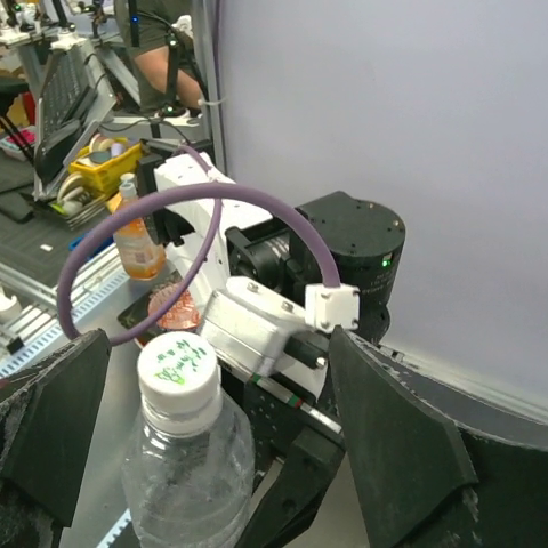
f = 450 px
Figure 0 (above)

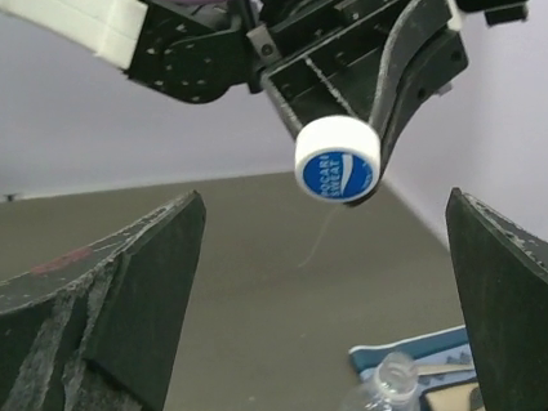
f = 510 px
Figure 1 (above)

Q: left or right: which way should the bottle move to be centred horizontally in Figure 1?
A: Left.
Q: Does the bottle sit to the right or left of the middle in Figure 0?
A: Left.
